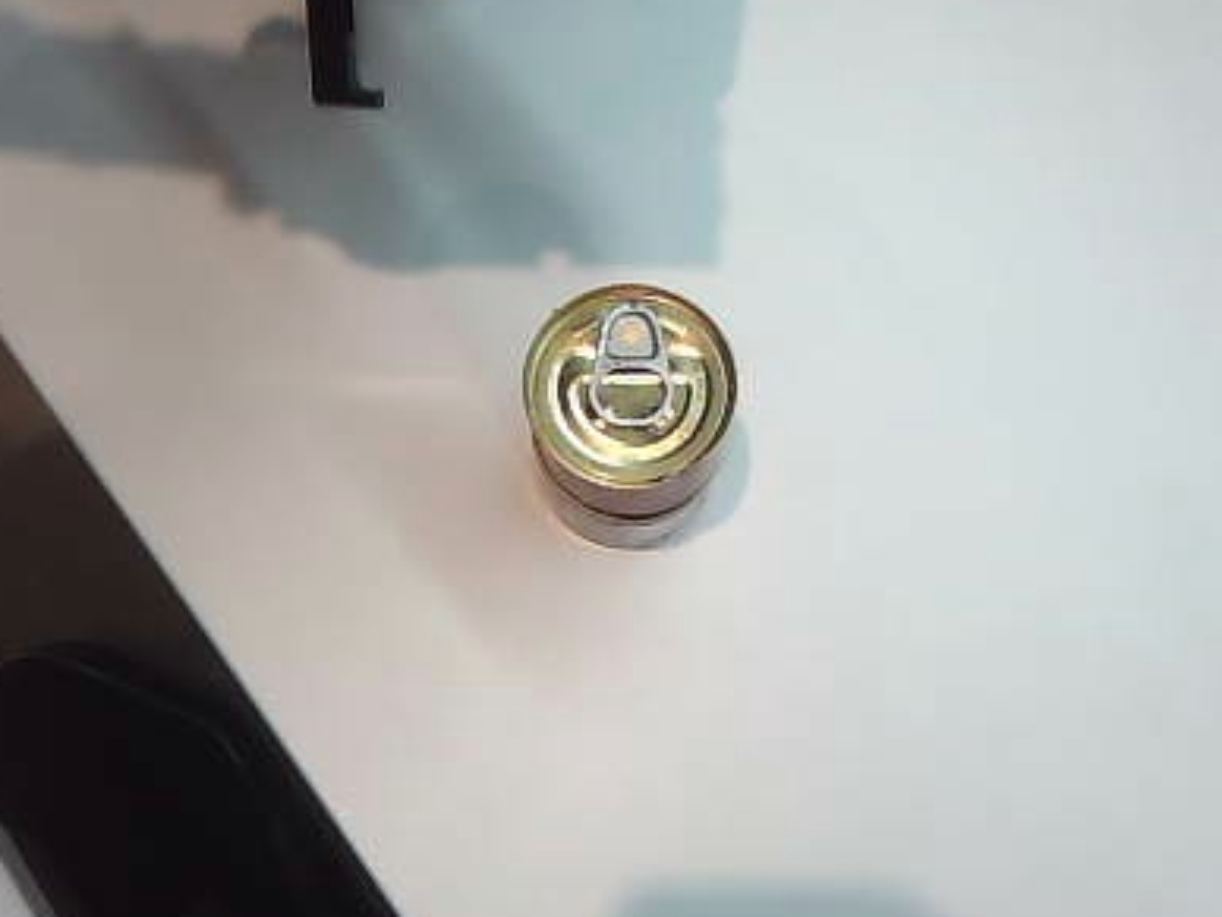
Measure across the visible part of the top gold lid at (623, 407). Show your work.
Physical size ~ 5.4 cm
Edges: (530, 431), (738, 379)
Size in pixels = sqrt((738 - 530)**2 + (431 - 379)**2) = 214 px
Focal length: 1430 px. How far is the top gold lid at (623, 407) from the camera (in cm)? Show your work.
Distance from the camera = focal length * physical size / size in pixels = 1430 * 5.4 / 214 = 36.1 cm
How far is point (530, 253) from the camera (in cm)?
44.5
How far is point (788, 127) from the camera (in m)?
0.458
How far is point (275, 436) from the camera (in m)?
0.427
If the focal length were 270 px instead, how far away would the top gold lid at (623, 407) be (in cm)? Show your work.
Distance from the camera = focal length * physical size / size in pixels = 270 * 5.4 / 214 = 6.8 cm
